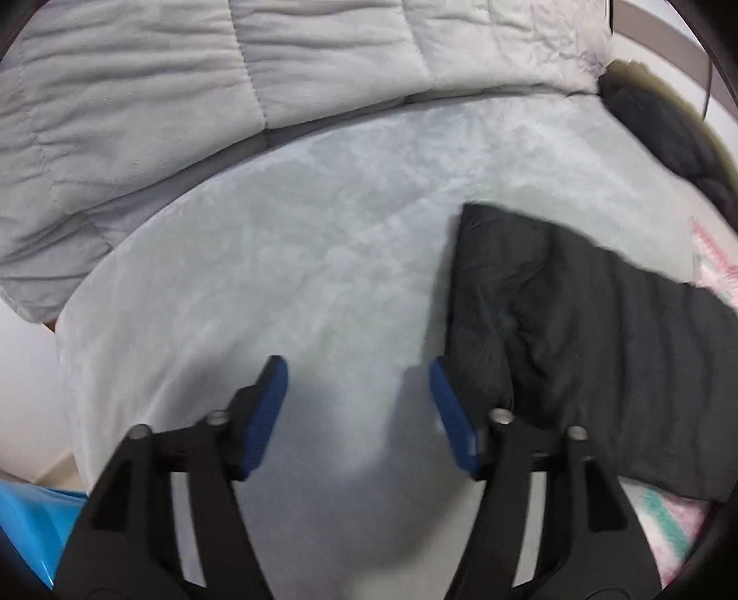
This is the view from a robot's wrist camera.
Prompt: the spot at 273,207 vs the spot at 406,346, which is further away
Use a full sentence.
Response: As for the spot at 273,207 and the spot at 406,346, the farther away is the spot at 273,207.

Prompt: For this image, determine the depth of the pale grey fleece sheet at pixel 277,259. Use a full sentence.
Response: The distance between the lens and the pale grey fleece sheet at pixel 277,259 is 15.0cm.

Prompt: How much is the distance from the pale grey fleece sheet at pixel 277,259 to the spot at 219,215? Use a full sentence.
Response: Going straight from the pale grey fleece sheet at pixel 277,259 to the spot at 219,215 covers 5.3cm.

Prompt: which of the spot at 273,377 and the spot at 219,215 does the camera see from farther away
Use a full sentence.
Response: As for the spot at 273,377 and the spot at 219,215, the farther away is the spot at 219,215.

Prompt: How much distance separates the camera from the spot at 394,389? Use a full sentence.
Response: Relative to the camera, the spot at 394,389 sits at a depth of 12.3cm.

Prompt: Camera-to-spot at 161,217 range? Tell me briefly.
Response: From the lens, the spot at 161,217 is about 15.5cm away.

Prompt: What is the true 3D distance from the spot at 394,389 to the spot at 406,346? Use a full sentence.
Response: A string stretched from the spot at 394,389 to the spot at 406,346 would measure 2.2cm.

